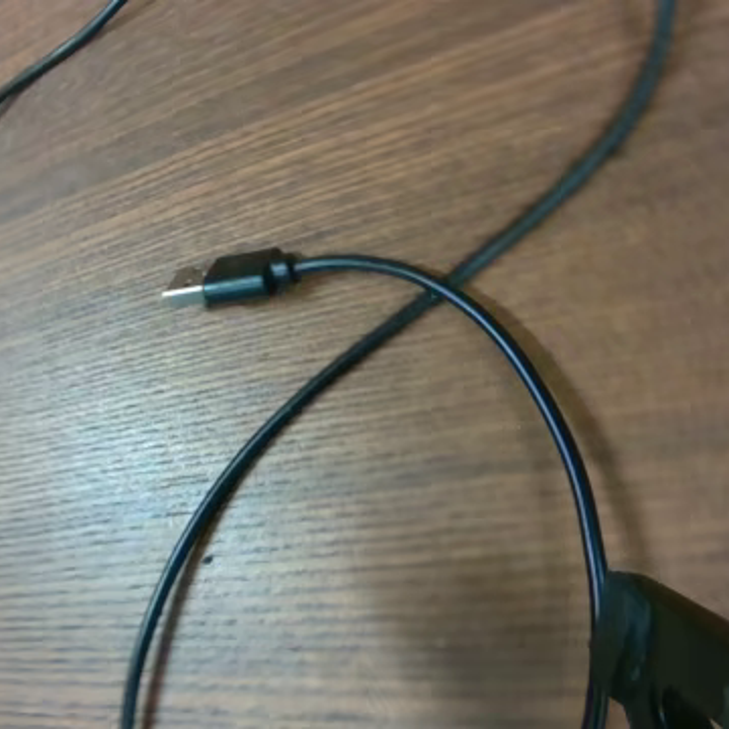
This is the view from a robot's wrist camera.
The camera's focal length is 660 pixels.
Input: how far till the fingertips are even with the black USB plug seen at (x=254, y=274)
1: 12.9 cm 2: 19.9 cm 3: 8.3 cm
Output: 3
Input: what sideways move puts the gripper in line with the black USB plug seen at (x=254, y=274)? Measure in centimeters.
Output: Left by 1.1 cm
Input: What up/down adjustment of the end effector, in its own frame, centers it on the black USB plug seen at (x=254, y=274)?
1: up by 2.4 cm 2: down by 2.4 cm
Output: 1
